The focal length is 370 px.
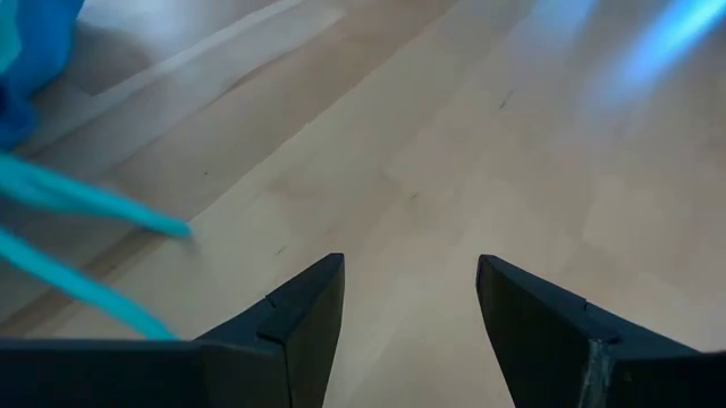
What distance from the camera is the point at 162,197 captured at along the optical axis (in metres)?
0.163

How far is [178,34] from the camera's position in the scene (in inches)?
8.86

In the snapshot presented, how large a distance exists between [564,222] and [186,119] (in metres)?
0.198

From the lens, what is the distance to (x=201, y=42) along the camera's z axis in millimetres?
223

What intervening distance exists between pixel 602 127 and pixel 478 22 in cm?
12.0

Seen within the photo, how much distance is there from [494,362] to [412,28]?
8.66 inches

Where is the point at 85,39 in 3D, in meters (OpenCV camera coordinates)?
(-0.165, -0.099, 0.213)

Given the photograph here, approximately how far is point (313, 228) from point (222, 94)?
0.323ft

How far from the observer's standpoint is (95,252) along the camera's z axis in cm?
14.7

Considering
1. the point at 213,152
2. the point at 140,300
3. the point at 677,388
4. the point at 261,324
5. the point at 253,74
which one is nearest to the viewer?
the point at 677,388

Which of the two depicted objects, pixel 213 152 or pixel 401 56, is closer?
pixel 213 152

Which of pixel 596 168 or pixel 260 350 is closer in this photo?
pixel 260 350

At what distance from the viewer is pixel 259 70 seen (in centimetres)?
21.5

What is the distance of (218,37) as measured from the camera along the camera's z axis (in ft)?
0.748

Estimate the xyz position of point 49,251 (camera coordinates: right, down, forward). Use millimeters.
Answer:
(-126, 17, 145)

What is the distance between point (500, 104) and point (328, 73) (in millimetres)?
106

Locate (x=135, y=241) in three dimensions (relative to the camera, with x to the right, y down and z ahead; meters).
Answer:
(-0.095, 0.014, 0.151)

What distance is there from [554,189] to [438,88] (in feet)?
0.295

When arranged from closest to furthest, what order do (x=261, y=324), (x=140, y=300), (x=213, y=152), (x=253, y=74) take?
1. (x=261, y=324)
2. (x=140, y=300)
3. (x=213, y=152)
4. (x=253, y=74)

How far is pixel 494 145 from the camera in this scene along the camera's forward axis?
8.00 inches

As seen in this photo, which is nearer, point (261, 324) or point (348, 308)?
point (261, 324)

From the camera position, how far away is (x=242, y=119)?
19.3cm

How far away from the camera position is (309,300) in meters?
0.074
